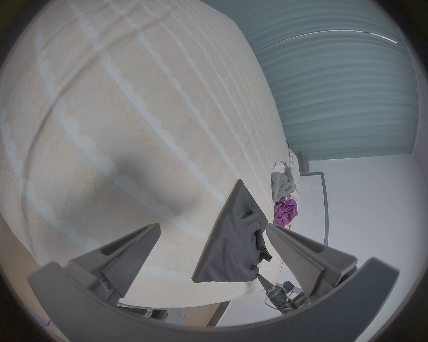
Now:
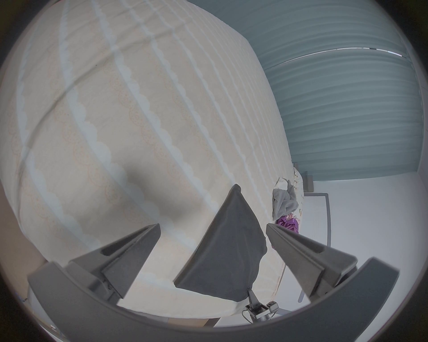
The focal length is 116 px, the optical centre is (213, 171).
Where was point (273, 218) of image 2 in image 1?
[273, 201]
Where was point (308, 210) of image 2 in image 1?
[305, 189]
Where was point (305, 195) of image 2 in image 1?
[301, 175]
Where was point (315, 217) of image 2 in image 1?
[311, 197]
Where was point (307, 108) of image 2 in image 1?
[300, 89]
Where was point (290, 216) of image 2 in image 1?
[289, 197]
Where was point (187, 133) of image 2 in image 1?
[188, 130]
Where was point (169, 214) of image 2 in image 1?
[181, 213]
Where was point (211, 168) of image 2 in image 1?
[214, 162]
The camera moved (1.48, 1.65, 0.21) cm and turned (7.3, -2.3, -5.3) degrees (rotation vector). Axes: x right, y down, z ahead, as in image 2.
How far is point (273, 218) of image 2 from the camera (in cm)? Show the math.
In image 1: (273, 201)
Lens distortion: too large to triangulate
Depth by eye ≈ 47.9 cm
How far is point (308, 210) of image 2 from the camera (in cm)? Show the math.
In image 1: (305, 189)
Lens distortion: too large to triangulate
Depth by eye ≈ 114.7 cm
